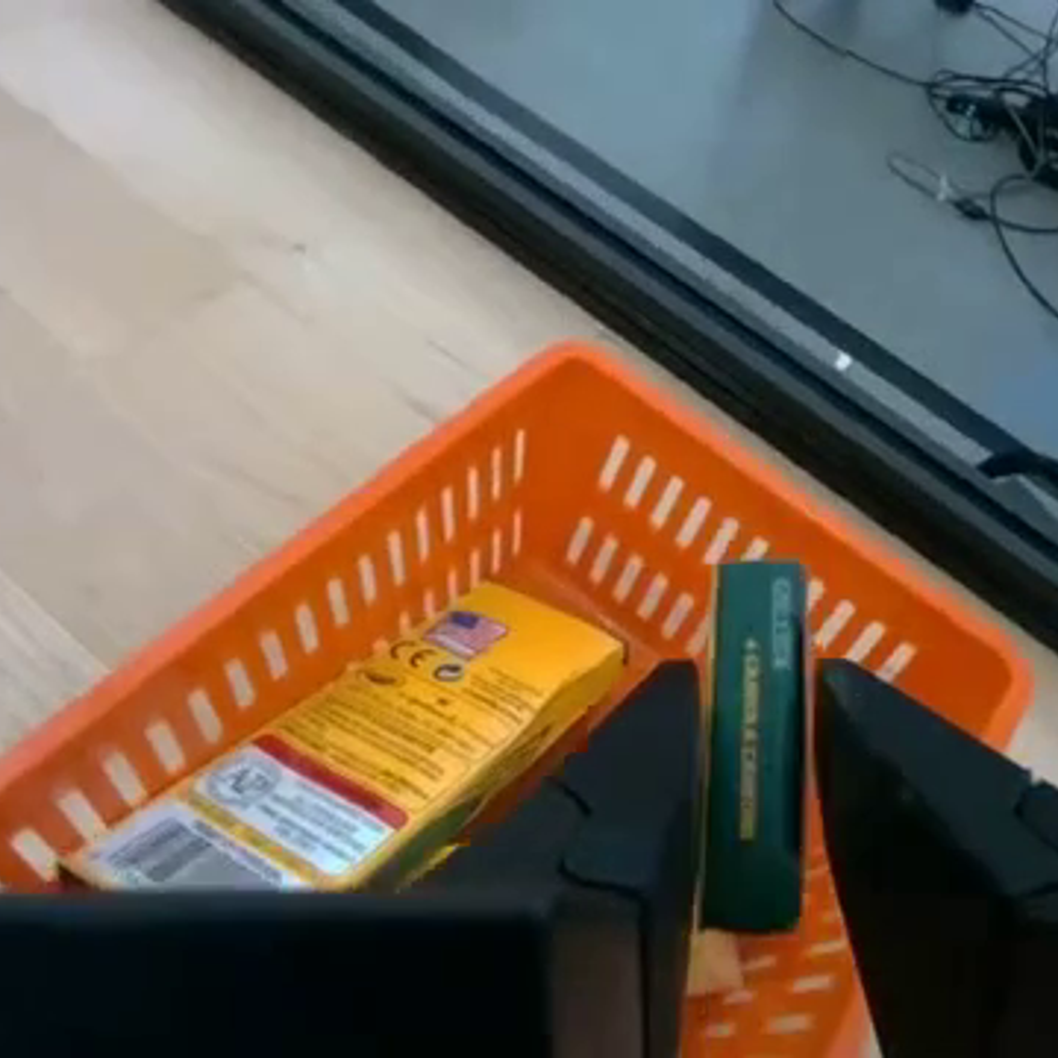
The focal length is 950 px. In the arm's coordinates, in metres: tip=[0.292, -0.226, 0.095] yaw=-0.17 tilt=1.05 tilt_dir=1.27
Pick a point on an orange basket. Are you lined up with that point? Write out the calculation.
Orange basket: at (577, 495)
Where the gripper would land, going straight down: (754, 696)
Error right in the picture ≈ -0.015 m
Error up in the picture ≈ 0.083 m
Picture right, in the arm's axes = (cos(yaw), sin(yaw)) = (cos(-0.17), sin(-0.17)) = (0.986, -0.169)
Picture up, in the arm's axes = (-sin(yaw), cos(yaw)) = (0.169, 0.986)
Move = error right × picture right + error up × picture up = -0.015 × (0.986, -0.169) + 0.083 × (0.169, 0.986) = (-0.001, 0.084) m
Target = tip + move = (0.292, -0.226) + (-0.001, 0.084) = (0.291, -0.142) m
Distance to move = √((-0.001)² + 0.084²) = 0.084 m
Lined up (within 0.02 m)? 0.084 ≥ 0.02, so no
